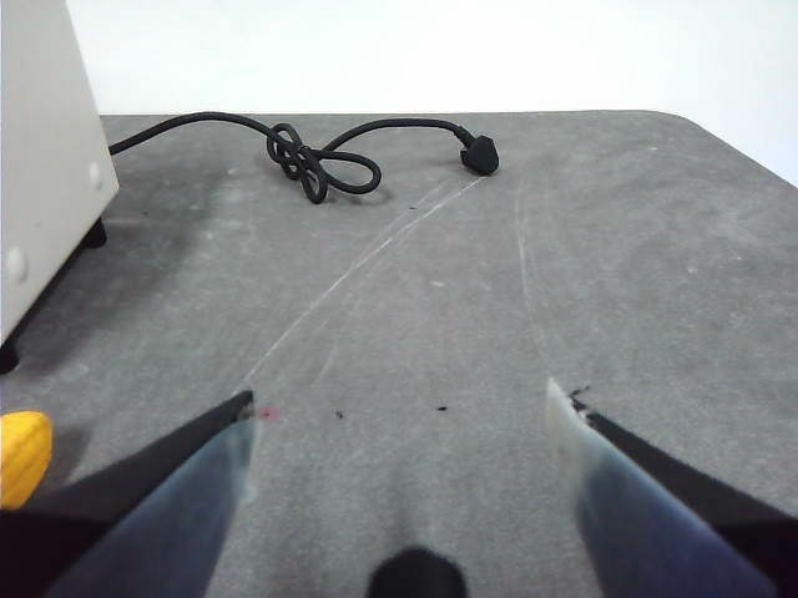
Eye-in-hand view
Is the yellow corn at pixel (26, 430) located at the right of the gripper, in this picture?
No
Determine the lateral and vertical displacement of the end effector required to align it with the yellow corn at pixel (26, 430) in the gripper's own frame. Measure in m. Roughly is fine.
Left by 0.16 metres / down by 0.07 metres
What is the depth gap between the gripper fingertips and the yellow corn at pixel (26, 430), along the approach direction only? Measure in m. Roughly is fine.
Around 0.09 metres
